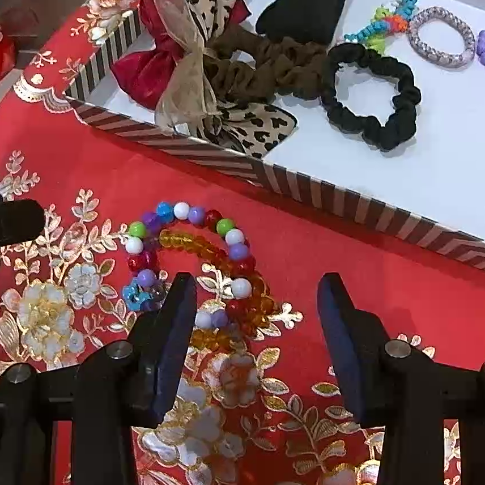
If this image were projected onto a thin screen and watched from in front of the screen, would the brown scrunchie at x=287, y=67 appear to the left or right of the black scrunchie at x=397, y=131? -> left
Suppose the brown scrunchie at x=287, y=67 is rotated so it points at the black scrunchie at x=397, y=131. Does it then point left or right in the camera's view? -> right
